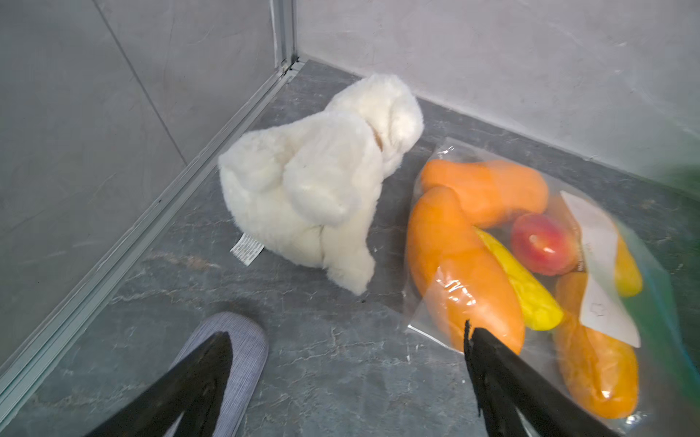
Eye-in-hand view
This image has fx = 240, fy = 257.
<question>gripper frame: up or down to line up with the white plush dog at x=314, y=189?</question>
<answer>up</answer>
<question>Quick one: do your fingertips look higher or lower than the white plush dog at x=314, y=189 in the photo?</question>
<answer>lower</answer>
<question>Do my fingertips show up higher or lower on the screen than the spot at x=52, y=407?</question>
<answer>higher</answer>
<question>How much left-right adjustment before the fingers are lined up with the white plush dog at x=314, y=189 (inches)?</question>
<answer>0.9 to the left</answer>
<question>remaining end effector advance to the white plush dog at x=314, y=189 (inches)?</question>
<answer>3.3</answer>
